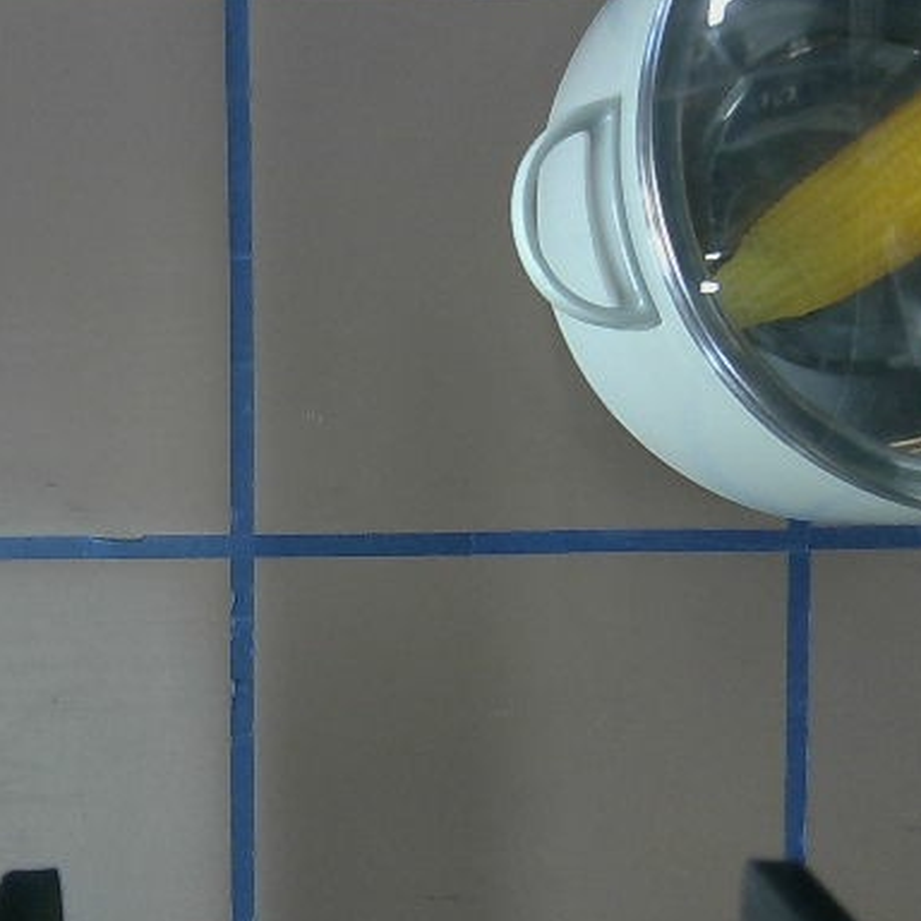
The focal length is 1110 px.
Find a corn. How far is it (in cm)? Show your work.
Position in the image: (910, 185)
Endpoints: (829, 162), (904, 264)
Span in the image = sqrt((904 - 829)^2 + (264 - 162)^2) = 127 px
Physical span ≈ 4.6 cm
Distance from the camera = focal length * physical span / span in the image = 1110 * 4.6 / 127 = 40.2 cm
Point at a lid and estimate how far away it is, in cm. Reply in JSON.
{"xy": [857, 224], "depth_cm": 39.4}
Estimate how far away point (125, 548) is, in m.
0.464
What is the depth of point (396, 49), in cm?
46.3
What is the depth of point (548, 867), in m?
0.476
